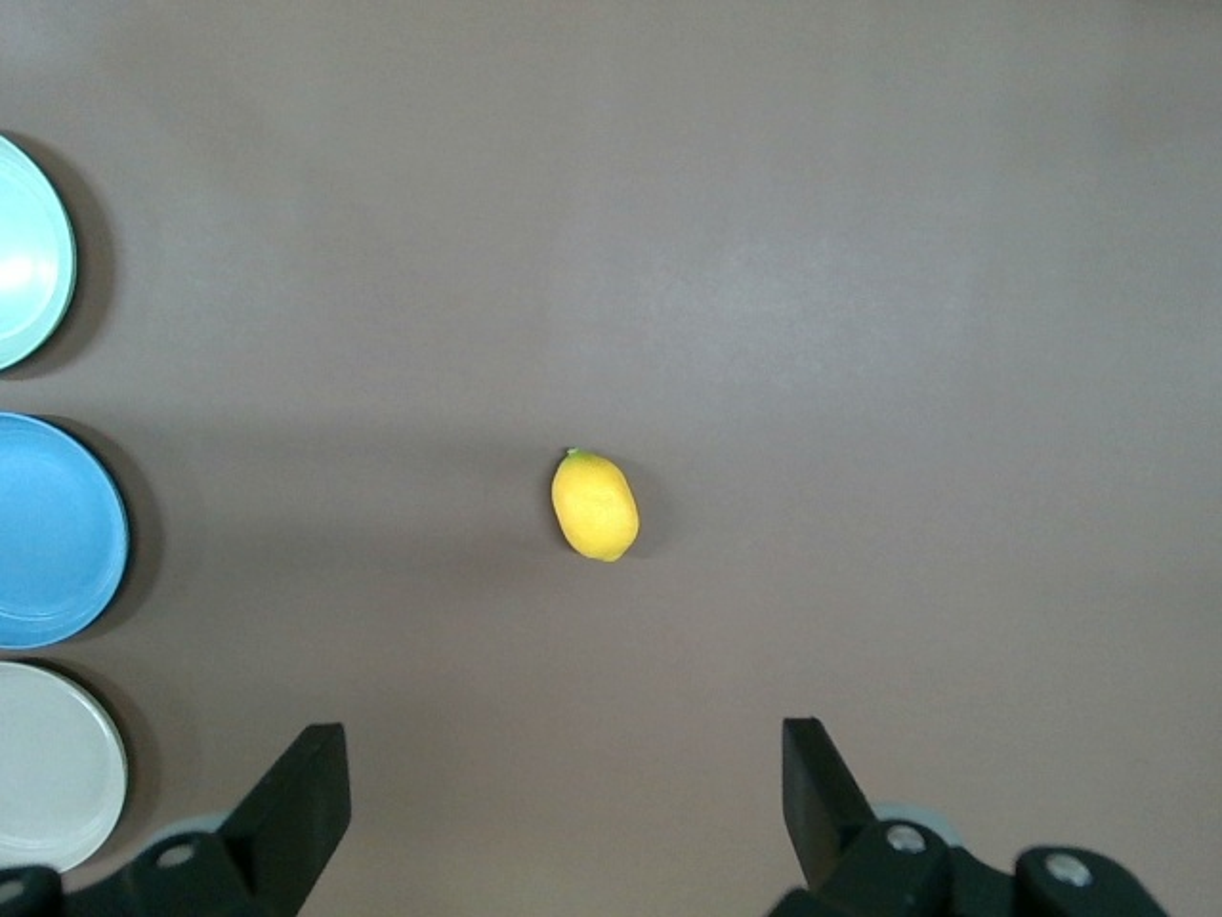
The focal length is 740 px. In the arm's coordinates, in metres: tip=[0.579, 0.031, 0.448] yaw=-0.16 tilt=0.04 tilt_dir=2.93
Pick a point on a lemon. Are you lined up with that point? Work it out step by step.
Lemon: pixel (592, 495)
Spot straight below the gripper: (615, 480)
Offset right in the image ≈ -0.018 m
Offset up in the image ≈ -0.010 m
Image right, in the arm's axes = (cos(yaw), sin(yaw)) = (cos(-0.16), sin(-0.16)) = (0.987, -0.159)
Image up, in the arm's axes = (-sin(yaw), cos(yaw)) = (0.159, 0.987)
Move = offset right × image right + offset up × image up = -0.018 × (0.987, -0.159) + (-0.010) × (0.159, 0.987) = (-0.019, -0.007) m
Goal = tip + move = (0.579, 0.031) + (-0.019, -0.007) = (0.560, 0.024) m
Length of the move = √((-0.019)² + (-0.007)²) = 0.02025 m
Lined up (within 0.02 m)? 0.02025 ≥ 0.02, so no
